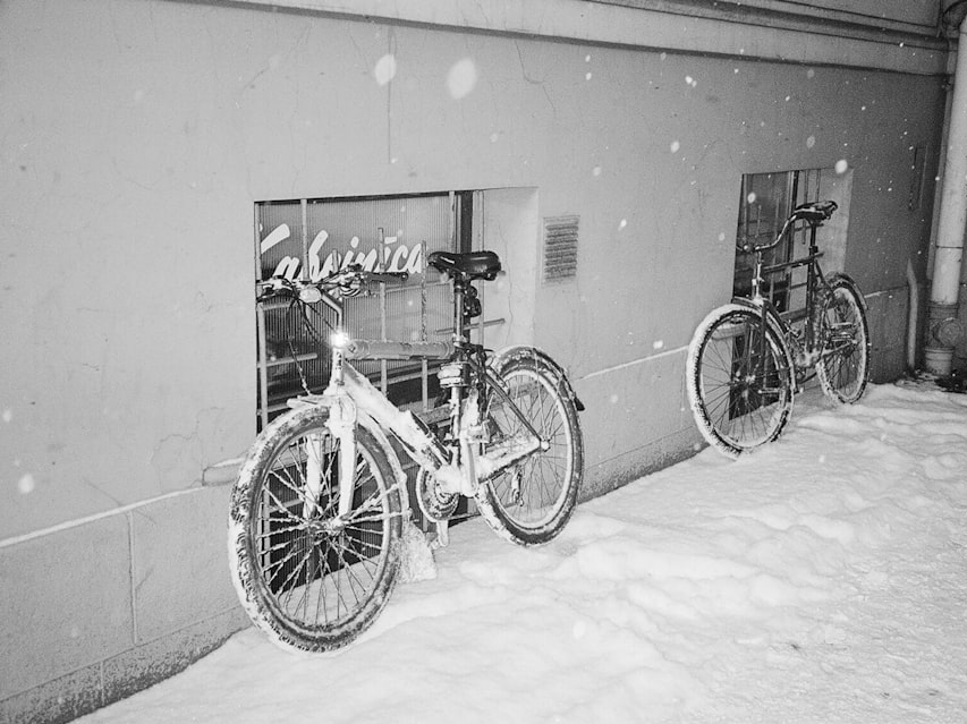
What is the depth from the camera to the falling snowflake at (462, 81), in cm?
529.3
